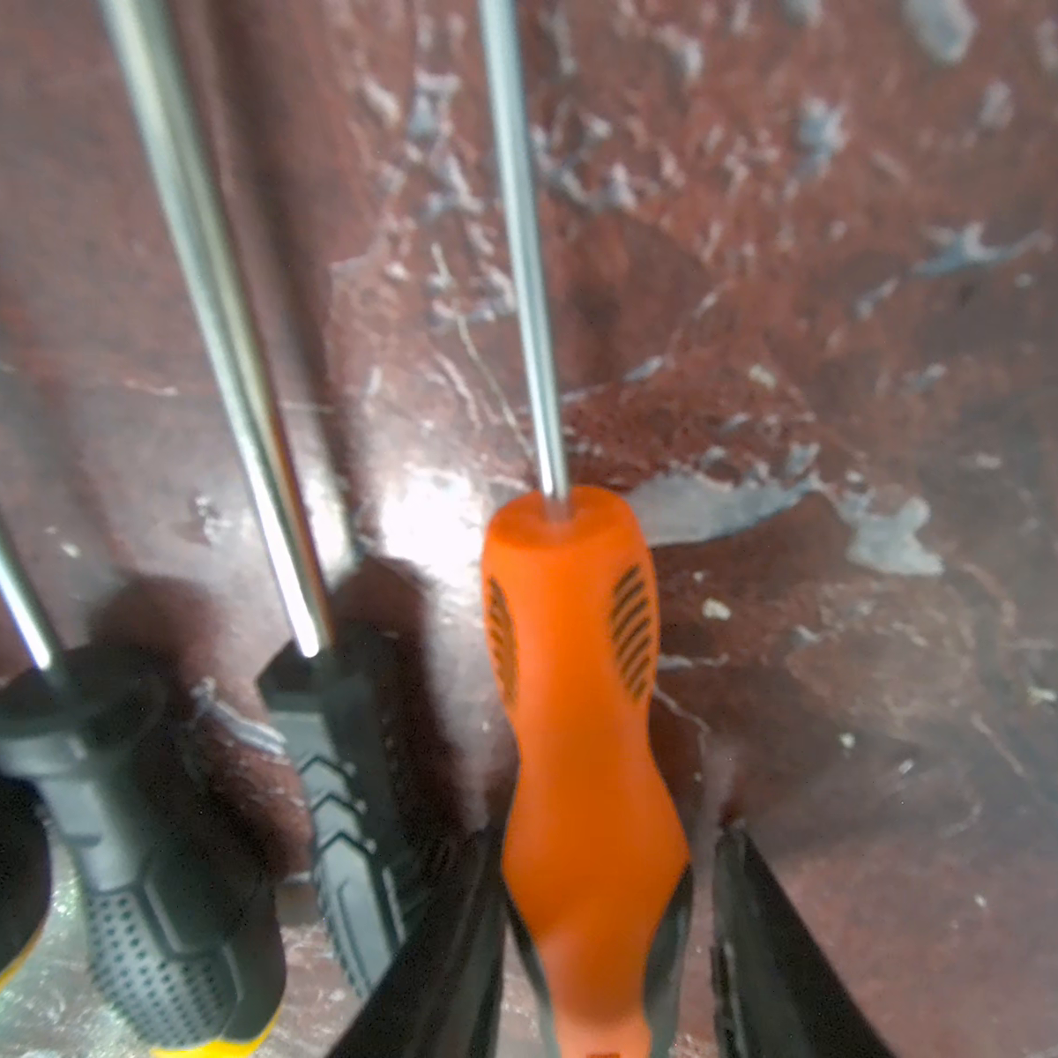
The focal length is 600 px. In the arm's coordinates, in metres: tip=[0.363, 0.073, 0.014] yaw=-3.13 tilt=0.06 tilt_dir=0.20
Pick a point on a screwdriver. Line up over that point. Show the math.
Screwdriver: at (597, 846)
Going straight down, the gripper lands at: (608, 861)
Error right in the image ≈ -0.001 m
Error up in the image ≈ 0.024 m
Image right, in the arm's axes = (cos(yaw), sin(yaw)) = (cos(-3.13), sin(-3.13)) = (-1.000, -0.012)
Image up, in the arm's axes = (-sin(yaw), cos(yaw)) = (0.012, -1.000)
Move = error right · image right + error up · image up = -0.001 · (-1.000, -0.012) + 0.024 · (0.012, -1.000) = (0.001, -0.024) m
Target = tip + move = (0.363, 0.073) + (0.001, -0.024) = (0.364, 0.049) m
Distance to move = √(0.001² + (-0.024)²) = 0.024 m
Lined up to begin with (within 0.02 m)? 0.024 ≥ 0.02, so no
